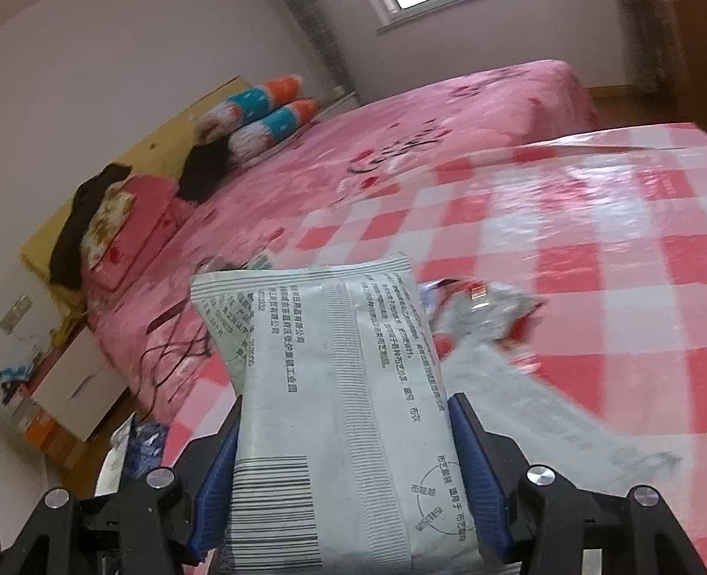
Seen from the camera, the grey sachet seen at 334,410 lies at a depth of 10.4 cm.
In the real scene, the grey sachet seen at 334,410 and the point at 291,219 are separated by 91.6 cm, point to point.
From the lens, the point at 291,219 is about 98.1 cm away.
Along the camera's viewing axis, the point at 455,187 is 45.6 cm out.
